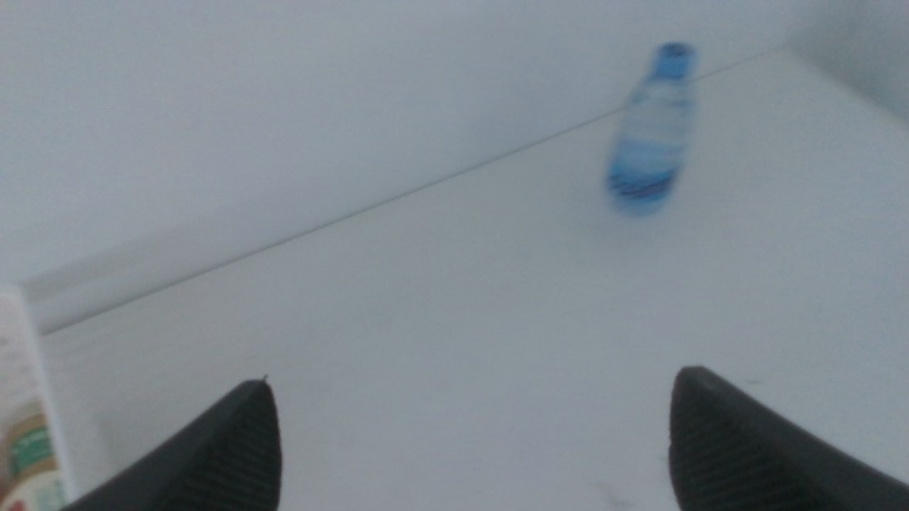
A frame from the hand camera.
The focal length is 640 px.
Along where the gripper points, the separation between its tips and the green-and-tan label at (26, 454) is twenty-six centimetres.
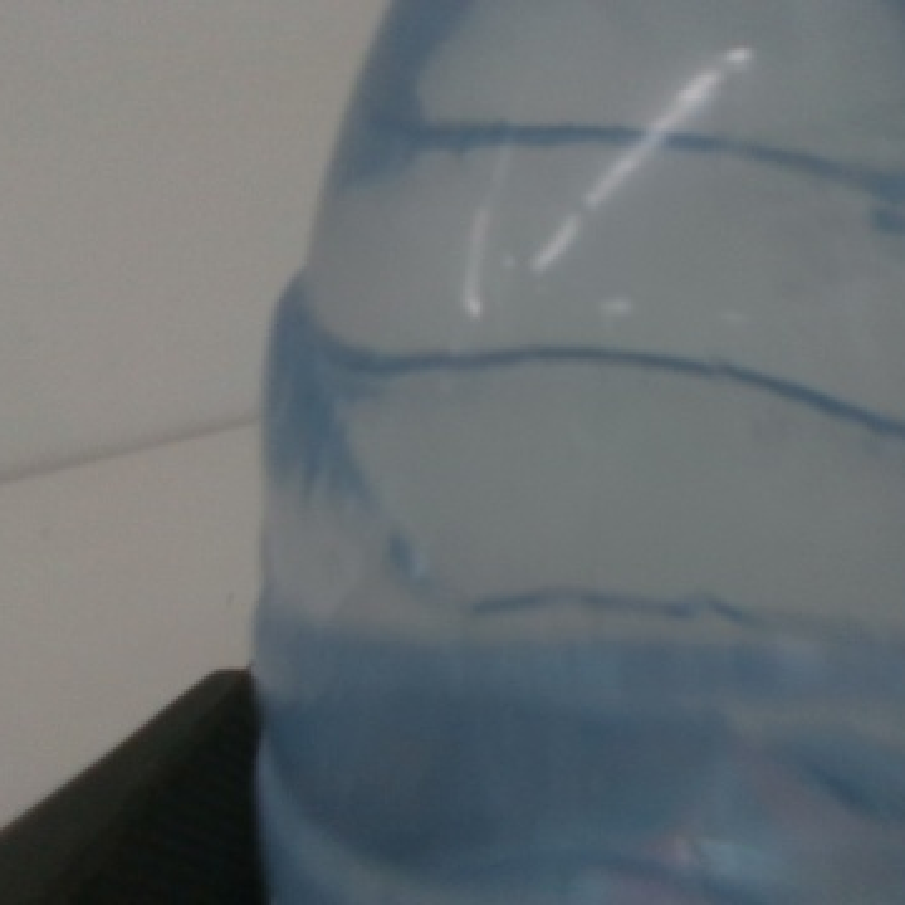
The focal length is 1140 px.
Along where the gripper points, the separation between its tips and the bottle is seventeen centimetres.
